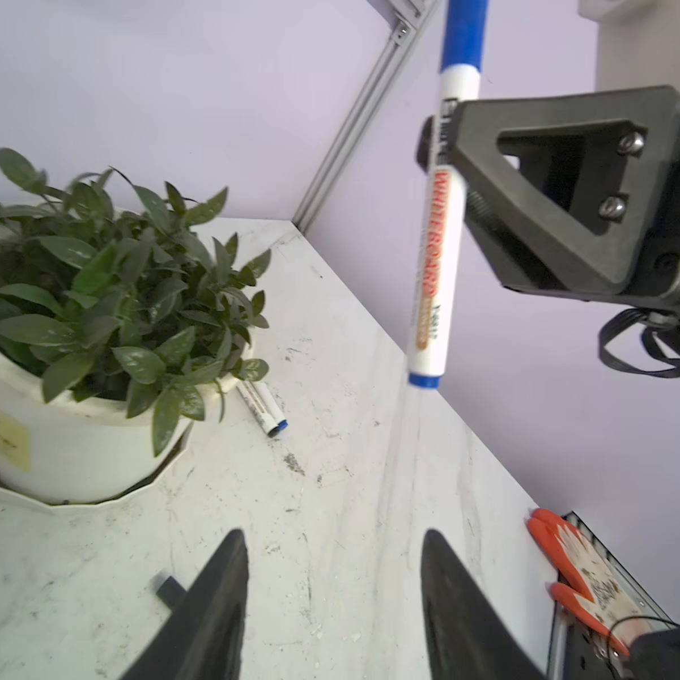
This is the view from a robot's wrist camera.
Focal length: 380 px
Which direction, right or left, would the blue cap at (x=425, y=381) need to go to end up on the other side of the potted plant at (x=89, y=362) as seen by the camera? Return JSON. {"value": "left"}
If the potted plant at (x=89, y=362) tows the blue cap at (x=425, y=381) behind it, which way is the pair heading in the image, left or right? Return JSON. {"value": "left"}
